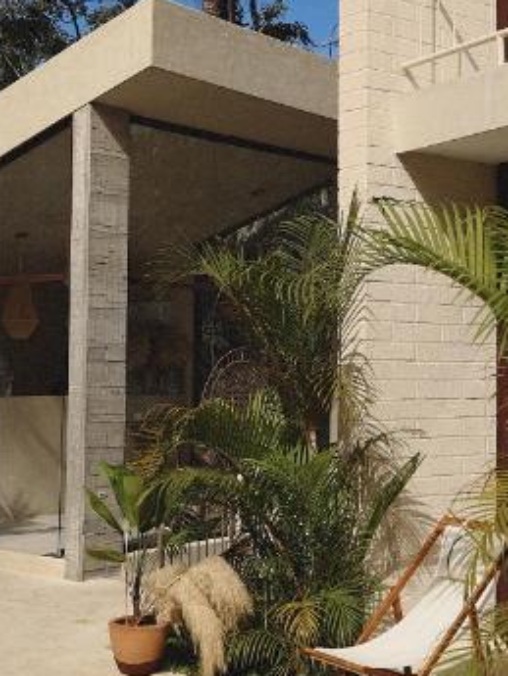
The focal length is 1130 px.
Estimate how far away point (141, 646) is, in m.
5.86
